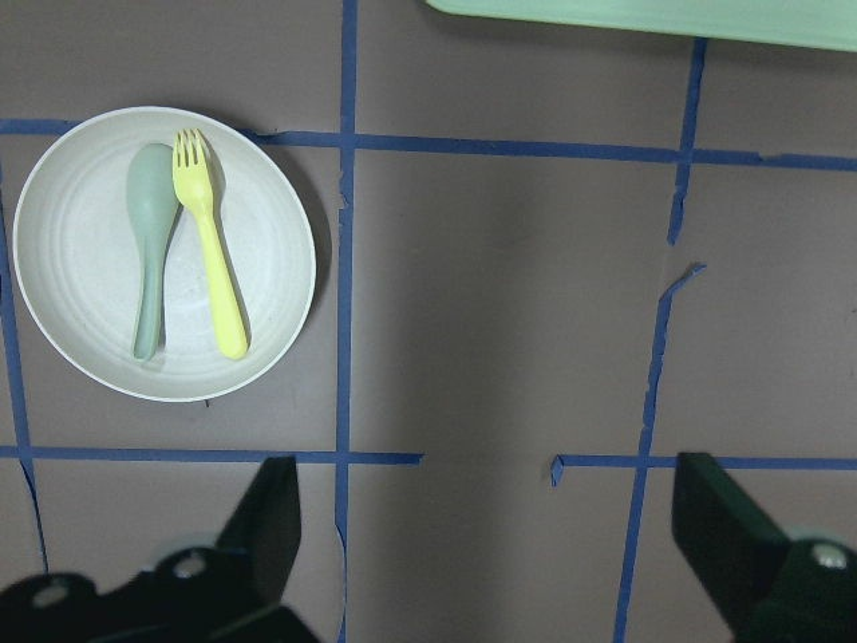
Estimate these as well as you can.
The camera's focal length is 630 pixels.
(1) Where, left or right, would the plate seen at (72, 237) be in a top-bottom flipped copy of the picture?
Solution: left
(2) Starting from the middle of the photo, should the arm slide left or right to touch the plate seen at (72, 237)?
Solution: left
